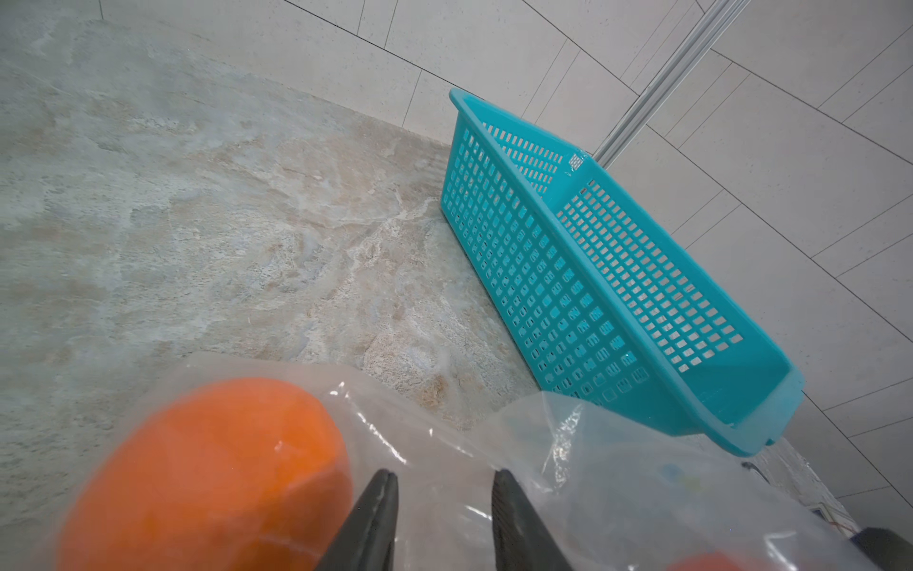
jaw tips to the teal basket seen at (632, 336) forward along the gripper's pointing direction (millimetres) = 84
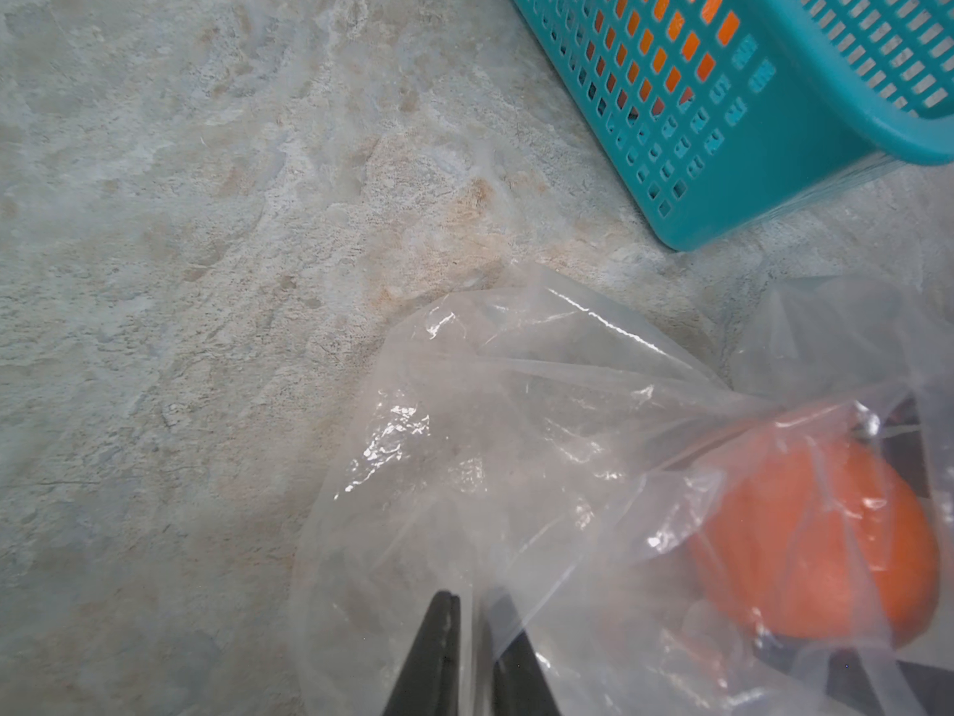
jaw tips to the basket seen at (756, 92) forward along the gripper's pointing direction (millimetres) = 108
